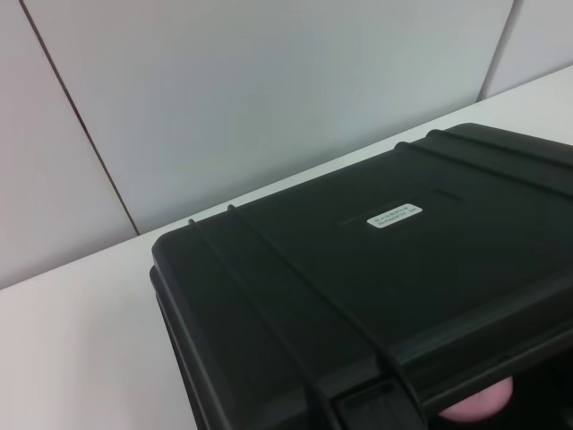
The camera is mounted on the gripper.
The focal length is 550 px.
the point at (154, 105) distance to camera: 42 centimeters
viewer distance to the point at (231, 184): 53 centimeters
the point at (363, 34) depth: 47 centimeters
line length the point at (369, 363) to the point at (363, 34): 32 centimeters
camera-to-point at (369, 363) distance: 24 centimeters
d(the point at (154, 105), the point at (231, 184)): 13 centimeters
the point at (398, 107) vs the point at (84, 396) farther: the point at (398, 107)
